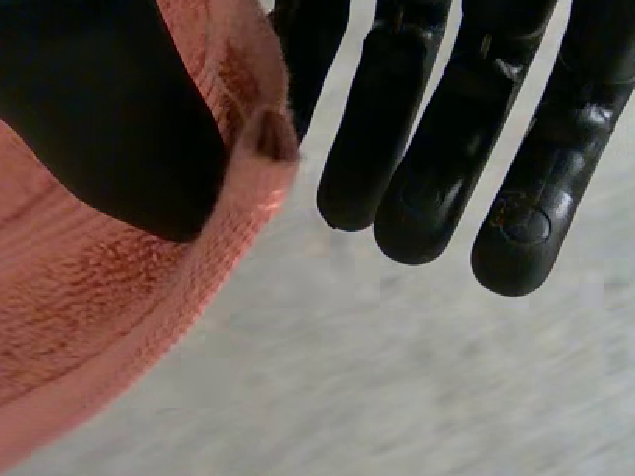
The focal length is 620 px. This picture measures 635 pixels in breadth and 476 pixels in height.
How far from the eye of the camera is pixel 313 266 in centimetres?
55.8

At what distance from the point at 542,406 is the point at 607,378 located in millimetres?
88

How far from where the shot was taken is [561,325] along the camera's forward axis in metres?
0.627

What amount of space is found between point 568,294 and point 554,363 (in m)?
0.074

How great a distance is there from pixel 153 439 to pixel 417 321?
26.0cm

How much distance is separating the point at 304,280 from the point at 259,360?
0.081m

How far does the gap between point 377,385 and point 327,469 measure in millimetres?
87

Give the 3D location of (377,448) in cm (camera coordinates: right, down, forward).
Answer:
(5.5, 19.2, 54.7)

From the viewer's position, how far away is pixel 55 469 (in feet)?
1.542

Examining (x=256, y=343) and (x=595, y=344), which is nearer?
(x=256, y=343)

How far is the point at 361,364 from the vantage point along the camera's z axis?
0.556m

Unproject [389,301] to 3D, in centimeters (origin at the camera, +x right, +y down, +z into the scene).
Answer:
(6.8, 6.0, 57.4)

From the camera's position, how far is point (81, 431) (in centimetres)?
48.1

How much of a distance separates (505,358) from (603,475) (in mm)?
168

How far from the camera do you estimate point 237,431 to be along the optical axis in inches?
20.24

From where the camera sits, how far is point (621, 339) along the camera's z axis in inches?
25.54

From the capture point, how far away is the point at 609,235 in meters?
0.666

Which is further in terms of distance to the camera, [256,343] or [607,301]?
[607,301]

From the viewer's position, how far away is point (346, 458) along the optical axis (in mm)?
537

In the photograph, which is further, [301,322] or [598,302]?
[598,302]

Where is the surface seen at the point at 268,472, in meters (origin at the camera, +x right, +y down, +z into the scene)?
(-0.042, 0.202, 0.516)
